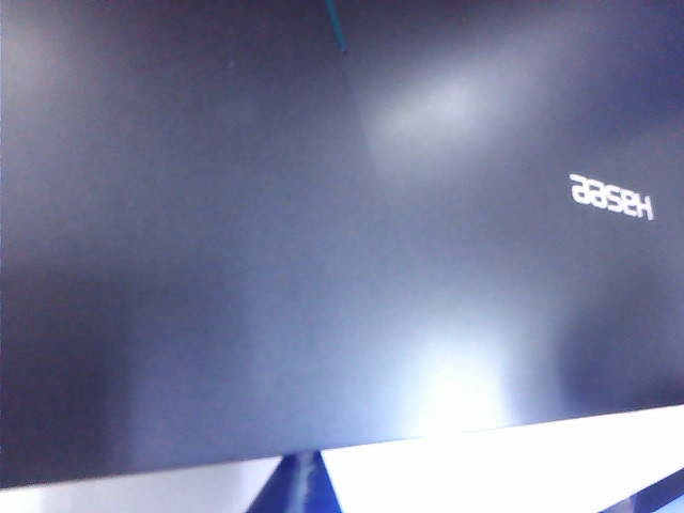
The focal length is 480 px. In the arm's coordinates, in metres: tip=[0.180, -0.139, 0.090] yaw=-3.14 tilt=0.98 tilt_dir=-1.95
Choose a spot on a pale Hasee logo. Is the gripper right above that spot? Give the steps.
Pale Hasee logo: pixel (590, 191)
Spot straight below the gripper: (303, 452)
Offset right in the picture ~ 0.095 m
Offset up in the picture ~ 0.082 m
Picture right, in the arm's axes = (cos(yaw), sin(yaw)) = (cos(-3.14), sin(-3.14)) = (-1.000, -0.002)
Picture up, in the arm's axes = (-sin(yaw), cos(yaw)) = (0.002, -1.000)
Move = offset right * picture right + offset up * picture up = 0.095 * (-1.000, -0.002) + 0.082 * (0.002, -1.000) = (-0.095, -0.082) m
Target = tip + move = (0.180, -0.139) + (-0.095, -0.082) = (0.085, -0.221) m
Distance to move = sqrt((-0.095)**2 + (-0.082)**2) = 0.125 m
Lined up (within 0.02 m)? 0.125 >= 0.02, so no
